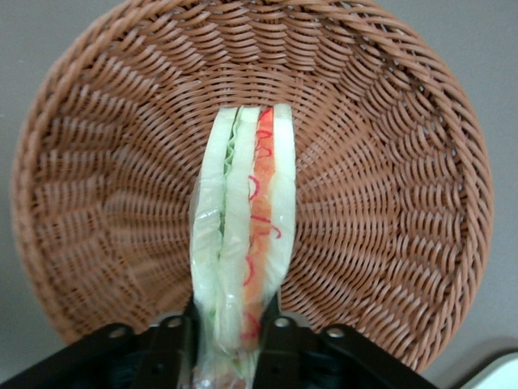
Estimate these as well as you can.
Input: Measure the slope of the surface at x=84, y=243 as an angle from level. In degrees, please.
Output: 60
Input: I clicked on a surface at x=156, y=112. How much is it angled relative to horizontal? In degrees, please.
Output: 3
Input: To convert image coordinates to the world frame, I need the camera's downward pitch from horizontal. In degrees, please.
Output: 80
